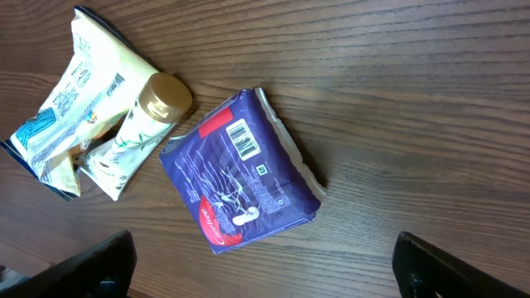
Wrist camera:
If rows were numbered upward starting from the bottom edge, which of the purple pack at (251,190) or the packet at (108,74) would be in a higher-numbered row? Answer: the packet
If the packet at (108,74) is dragged toward the purple pack at (251,190), which side of the packet at (108,74) leads, right or left? Answer: right
Suppose the packet at (108,74) and the purple pack at (251,190) swapped spots. In the image, which side of the packet at (108,74) would the purple pack at (251,190) then be on: right or left? Answer: left
